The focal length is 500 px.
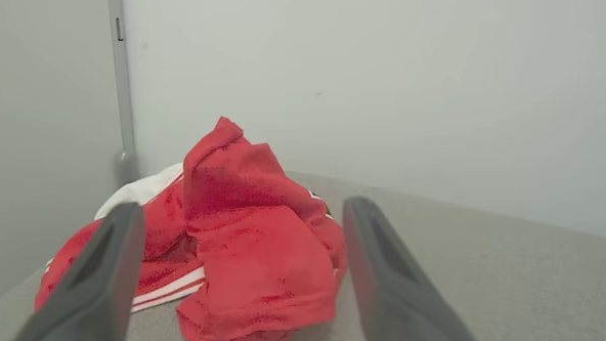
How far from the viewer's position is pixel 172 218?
365mm

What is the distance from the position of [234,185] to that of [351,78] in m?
0.41

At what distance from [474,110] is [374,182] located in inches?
6.82

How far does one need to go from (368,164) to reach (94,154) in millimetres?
447

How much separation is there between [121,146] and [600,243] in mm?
725

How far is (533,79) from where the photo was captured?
62.8cm

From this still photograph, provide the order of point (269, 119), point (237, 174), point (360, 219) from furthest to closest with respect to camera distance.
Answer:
point (269, 119) → point (237, 174) → point (360, 219)

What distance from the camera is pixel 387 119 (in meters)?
0.71

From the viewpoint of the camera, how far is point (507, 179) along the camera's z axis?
68.0cm

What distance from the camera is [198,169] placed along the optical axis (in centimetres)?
33.9

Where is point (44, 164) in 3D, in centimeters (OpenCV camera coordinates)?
(-38.2, -1.0, 71.3)

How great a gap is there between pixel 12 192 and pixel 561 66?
0.73m

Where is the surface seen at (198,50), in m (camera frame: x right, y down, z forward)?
(-0.167, -0.190, 0.786)

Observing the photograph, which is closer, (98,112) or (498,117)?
(498,117)

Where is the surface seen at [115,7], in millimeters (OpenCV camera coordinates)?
(-302, -262, 786)

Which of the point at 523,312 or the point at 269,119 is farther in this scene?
the point at 269,119

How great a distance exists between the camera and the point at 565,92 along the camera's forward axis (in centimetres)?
62.1

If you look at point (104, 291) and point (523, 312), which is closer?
point (104, 291)

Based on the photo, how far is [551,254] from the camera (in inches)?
17.17

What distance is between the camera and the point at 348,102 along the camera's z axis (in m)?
0.72

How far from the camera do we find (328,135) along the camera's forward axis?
2.474ft

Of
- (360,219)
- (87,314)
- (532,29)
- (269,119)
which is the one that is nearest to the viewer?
(87,314)

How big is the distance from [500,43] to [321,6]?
0.23m
